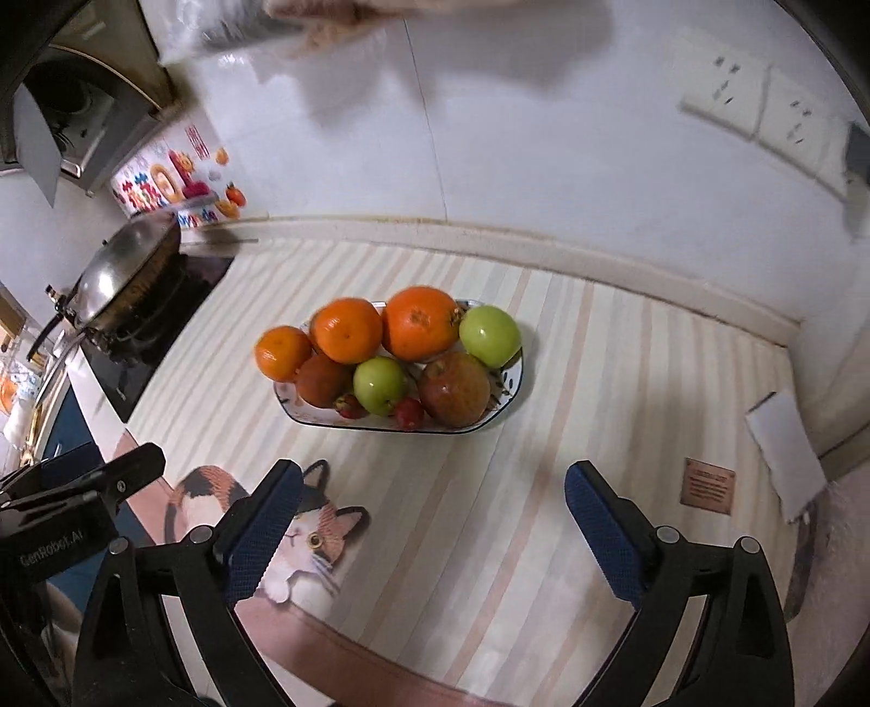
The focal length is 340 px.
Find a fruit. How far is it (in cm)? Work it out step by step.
Location: (421, 317)
Edge pixels: (384, 323), (459, 323)
Size in the image = 459 - 384 = 75 px
Actual size ≈ 7.1 cm
Distance from the camera = focal length × actual size / size in the image = 340 × 7.1 / 75 = 32.2 cm
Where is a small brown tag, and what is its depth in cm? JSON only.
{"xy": [708, 487], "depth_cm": 23.8}
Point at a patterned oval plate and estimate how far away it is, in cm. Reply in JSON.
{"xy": [505, 381], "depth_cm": 32.2}
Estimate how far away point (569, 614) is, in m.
0.213
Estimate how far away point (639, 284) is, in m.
0.364
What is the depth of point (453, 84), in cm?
25.3
